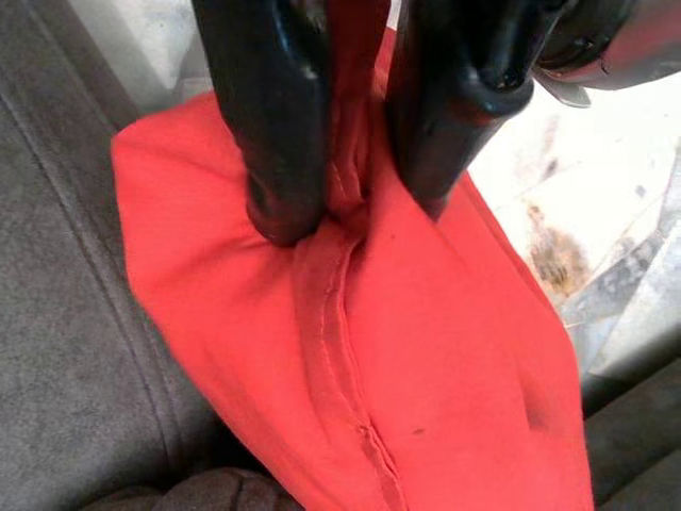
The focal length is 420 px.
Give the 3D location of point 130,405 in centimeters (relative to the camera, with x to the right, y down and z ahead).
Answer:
(-8.0, 5.7, 15.7)

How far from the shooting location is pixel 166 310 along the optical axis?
111mm

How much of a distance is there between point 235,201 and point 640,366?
117.5cm

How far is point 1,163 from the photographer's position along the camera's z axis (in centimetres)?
13.0

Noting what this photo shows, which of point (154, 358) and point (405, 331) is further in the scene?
point (154, 358)

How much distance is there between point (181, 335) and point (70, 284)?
0.201ft

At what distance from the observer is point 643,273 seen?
875 millimetres

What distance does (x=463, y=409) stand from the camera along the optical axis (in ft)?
0.260

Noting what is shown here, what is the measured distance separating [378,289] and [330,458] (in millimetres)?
38

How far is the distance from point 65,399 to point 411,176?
0.463ft

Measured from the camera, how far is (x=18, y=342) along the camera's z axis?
0.131 meters

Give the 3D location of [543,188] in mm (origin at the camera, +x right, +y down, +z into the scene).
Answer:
(335, -109, 710)

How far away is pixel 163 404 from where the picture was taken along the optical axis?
168mm

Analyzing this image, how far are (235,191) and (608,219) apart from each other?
864 millimetres

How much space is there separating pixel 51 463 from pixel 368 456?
121 millimetres

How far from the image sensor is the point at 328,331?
0.243 feet

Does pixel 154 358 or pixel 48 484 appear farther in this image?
pixel 154 358

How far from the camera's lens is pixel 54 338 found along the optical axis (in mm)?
138

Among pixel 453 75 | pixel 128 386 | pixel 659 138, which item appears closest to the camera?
pixel 453 75

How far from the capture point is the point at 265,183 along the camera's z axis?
0.217ft

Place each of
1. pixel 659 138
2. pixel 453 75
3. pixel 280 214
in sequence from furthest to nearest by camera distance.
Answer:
pixel 659 138 > pixel 280 214 > pixel 453 75

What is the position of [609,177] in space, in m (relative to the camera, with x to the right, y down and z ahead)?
(0.475, -0.137, 0.754)

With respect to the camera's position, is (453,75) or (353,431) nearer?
(453,75)
